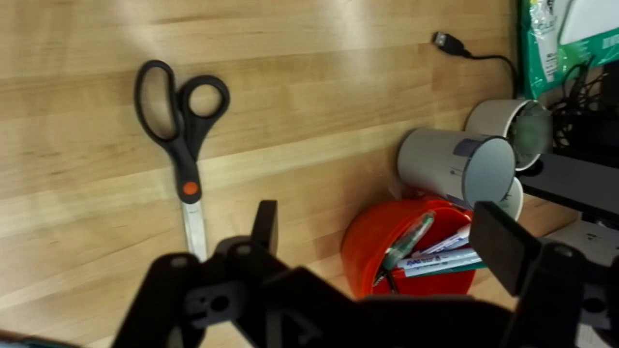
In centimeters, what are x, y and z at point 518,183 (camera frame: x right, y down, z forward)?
(24.4, 1.1, 41.7)

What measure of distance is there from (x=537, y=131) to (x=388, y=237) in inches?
9.27

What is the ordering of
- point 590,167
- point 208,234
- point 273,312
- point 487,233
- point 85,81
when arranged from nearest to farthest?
point 273,312 → point 487,233 → point 85,81 → point 208,234 → point 590,167

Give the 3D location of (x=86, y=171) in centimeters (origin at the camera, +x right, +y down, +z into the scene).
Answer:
(-16.4, -0.2, 26.1)

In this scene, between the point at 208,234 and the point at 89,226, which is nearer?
the point at 89,226

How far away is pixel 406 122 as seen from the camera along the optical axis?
15.28 inches

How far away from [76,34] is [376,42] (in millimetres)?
250

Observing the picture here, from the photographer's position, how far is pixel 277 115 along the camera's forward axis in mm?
317

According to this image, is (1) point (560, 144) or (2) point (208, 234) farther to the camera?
(1) point (560, 144)

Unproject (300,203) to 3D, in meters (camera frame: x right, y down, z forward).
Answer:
(-0.010, 0.029, 0.349)

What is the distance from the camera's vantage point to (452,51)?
1.273 feet

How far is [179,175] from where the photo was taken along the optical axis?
281 mm

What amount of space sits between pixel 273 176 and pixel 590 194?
0.338m

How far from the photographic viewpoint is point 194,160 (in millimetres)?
286

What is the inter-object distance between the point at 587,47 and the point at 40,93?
61.4 centimetres

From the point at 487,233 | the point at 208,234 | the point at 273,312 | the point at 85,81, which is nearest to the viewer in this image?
the point at 273,312

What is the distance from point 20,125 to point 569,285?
30.5 cm

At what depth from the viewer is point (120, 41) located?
0.252 meters

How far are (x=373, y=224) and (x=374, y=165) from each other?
70mm

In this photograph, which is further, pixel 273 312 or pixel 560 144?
pixel 560 144

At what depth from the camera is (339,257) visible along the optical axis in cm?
38.8

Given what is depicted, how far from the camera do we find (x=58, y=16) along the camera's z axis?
0.766 feet

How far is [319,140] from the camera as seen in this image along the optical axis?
0.342m
